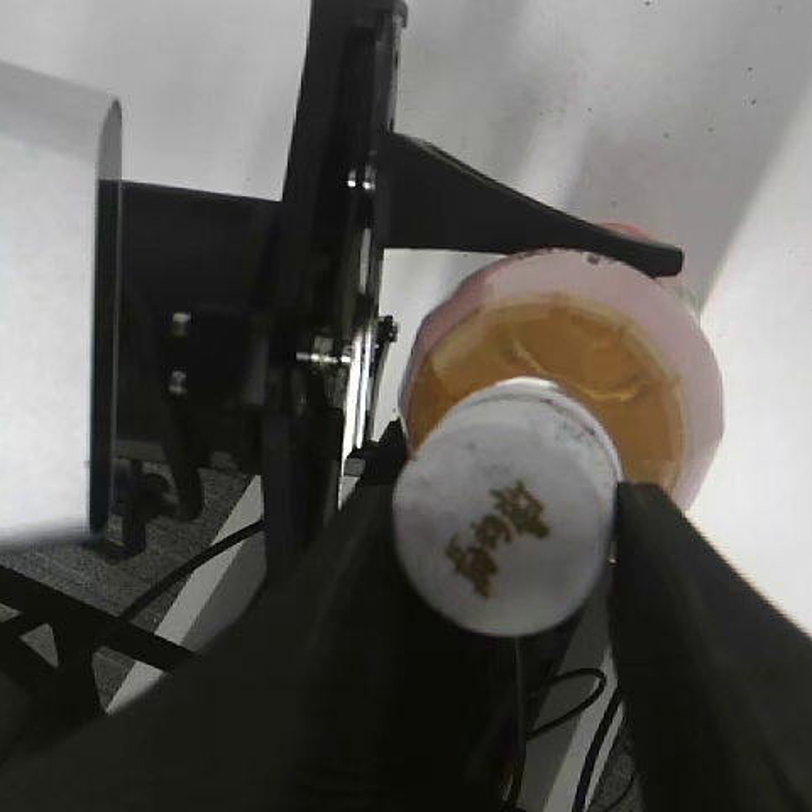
[request] How big a vertical shift, in the gripper frame, aims the gripper at the cap in cm?
[reply] up 1.3
